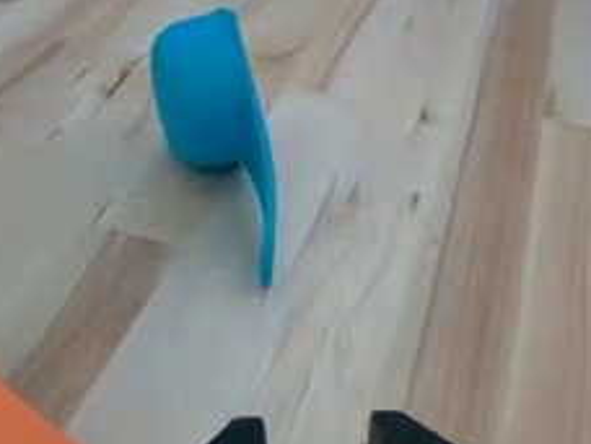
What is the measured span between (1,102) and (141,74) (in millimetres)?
75

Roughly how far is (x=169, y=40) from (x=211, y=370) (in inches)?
5.71

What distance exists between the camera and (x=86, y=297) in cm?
30.4

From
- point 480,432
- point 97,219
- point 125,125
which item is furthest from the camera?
point 125,125

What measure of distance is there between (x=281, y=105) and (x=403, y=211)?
10.2 centimetres

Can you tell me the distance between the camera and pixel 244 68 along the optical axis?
13.46 inches

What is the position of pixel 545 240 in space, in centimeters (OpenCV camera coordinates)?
(10.5, 0.9, 36.5)

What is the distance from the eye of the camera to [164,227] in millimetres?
343

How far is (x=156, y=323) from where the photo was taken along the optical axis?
297mm

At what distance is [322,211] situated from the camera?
364mm

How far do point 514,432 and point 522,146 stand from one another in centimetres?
18.9

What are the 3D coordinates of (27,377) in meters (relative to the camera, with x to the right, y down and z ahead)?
(-0.089, 0.052, 0.270)

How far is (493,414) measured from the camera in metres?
0.280

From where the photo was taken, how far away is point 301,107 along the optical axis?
436 millimetres

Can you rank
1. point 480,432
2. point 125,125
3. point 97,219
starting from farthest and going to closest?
point 125,125
point 97,219
point 480,432

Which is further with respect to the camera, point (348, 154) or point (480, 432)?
point (348, 154)

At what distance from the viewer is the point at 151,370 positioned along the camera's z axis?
0.279m

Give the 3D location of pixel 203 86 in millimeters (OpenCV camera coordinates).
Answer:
(-38, -54, 344)

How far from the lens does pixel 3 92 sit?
41.6cm

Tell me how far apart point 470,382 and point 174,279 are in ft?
0.377

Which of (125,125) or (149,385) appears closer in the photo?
(149,385)

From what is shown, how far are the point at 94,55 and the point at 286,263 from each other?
0.194 metres
